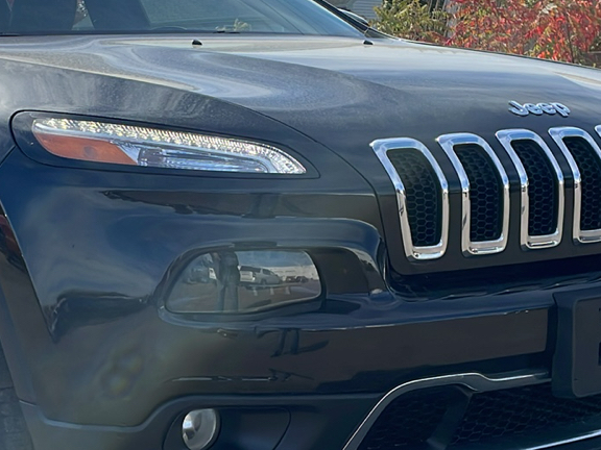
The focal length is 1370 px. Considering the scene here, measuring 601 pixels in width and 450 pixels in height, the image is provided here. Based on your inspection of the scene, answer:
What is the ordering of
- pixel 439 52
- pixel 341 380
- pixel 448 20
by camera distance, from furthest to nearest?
pixel 448 20, pixel 439 52, pixel 341 380

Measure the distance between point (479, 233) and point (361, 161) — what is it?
28 cm

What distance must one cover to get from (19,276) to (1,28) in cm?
110

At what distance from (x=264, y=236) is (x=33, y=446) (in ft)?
2.11

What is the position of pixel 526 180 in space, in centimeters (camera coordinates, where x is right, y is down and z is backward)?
(45, -9, -280)

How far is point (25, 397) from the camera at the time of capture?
2681mm

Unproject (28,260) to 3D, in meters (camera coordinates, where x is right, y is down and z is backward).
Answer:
(-0.53, 0.07, -2.63)

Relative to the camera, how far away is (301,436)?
8.46 feet

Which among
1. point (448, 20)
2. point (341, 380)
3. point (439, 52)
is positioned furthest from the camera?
point (448, 20)

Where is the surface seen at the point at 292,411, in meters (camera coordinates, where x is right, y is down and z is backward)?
(-0.02, 0.35, -2.57)

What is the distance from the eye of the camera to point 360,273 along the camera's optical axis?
2600mm

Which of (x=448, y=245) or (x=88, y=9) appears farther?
(x=88, y=9)

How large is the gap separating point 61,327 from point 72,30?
4.15 ft

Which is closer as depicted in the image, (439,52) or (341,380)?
(341,380)

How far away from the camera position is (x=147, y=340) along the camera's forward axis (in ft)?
8.23

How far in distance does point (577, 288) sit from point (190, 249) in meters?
0.82

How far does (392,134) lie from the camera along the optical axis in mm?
2746

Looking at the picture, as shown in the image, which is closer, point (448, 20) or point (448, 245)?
point (448, 245)

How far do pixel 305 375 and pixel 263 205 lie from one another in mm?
325

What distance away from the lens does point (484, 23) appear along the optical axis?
14.9 metres

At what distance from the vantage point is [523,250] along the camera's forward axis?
9.16ft

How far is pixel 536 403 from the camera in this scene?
9.34 ft

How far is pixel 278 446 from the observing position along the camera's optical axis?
8.52 ft
